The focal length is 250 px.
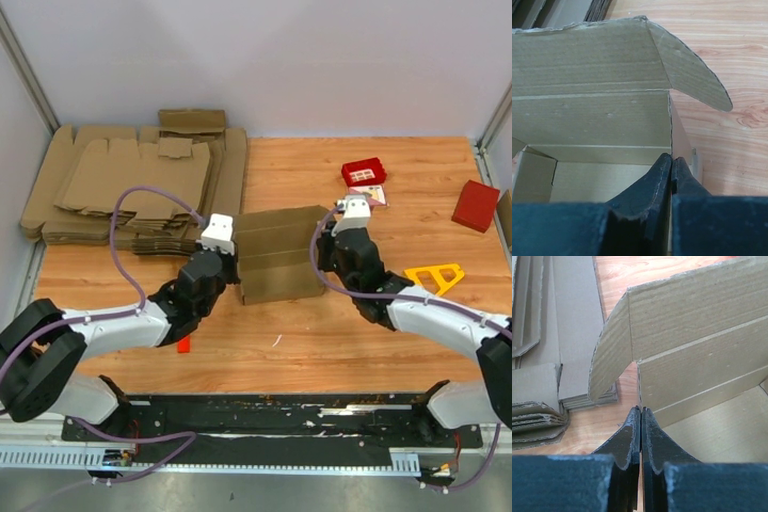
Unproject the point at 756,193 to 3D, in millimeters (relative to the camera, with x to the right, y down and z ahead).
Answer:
(115, 65, 226)

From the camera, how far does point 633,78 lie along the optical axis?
13.1cm

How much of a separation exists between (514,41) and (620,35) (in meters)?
0.05

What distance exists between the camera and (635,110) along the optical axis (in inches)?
6.37

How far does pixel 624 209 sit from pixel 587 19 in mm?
313

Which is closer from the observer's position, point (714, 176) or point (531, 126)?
point (531, 126)

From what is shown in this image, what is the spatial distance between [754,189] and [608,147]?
148 millimetres

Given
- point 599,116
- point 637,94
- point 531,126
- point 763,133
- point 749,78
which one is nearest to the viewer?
point 637,94

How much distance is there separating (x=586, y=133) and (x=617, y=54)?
0.353 ft

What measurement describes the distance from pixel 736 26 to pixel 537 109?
0.814 ft

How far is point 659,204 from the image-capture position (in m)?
0.08

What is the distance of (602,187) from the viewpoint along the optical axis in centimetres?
28.4

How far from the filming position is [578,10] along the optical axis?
0.34 meters

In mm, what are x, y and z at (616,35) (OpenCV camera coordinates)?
(-10, -39, 106)

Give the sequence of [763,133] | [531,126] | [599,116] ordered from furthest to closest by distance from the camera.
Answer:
1. [763,133]
2. [531,126]
3. [599,116]

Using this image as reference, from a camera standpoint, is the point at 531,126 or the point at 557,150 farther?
the point at 557,150

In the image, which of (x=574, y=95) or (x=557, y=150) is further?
(x=557, y=150)

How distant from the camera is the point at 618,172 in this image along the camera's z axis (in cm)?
28.3

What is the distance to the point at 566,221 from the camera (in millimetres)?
34

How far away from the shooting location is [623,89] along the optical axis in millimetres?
142

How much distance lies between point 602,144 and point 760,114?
0.17 m

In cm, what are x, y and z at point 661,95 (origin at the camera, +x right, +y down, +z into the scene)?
(1.3, -1.8, 14.1)

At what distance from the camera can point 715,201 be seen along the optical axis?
3.3cm
